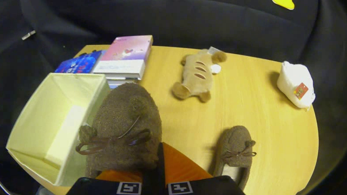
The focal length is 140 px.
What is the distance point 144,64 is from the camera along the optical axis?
41.9 centimetres

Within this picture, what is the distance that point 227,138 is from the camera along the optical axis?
29.1 centimetres

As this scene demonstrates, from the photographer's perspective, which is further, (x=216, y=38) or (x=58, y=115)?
(x=216, y=38)

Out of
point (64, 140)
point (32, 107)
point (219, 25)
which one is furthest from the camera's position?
point (219, 25)

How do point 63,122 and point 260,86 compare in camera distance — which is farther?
point 260,86

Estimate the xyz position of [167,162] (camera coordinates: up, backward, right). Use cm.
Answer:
(-6.0, -10.8, -0.3)

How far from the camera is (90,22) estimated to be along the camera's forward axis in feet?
1.973

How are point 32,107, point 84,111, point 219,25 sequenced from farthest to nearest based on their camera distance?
point 219,25
point 84,111
point 32,107

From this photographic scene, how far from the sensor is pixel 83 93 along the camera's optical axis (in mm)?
349

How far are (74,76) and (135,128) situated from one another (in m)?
0.280

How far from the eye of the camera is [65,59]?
0.822 meters

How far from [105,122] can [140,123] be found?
34 mm

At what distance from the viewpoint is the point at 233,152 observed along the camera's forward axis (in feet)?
0.842

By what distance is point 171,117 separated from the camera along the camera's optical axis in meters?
0.389

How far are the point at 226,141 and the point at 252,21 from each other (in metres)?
0.605

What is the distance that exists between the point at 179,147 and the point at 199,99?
0.564ft

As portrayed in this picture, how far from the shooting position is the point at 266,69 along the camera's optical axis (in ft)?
1.689

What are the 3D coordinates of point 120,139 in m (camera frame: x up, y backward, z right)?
(-0.042, -0.112, -0.044)

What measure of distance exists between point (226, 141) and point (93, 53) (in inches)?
22.95

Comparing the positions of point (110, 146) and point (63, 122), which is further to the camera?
point (63, 122)

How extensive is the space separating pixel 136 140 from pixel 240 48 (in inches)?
28.85

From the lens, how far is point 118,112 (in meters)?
0.133

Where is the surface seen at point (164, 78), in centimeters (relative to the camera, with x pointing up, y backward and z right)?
(7.4, -48.8, -3.2)
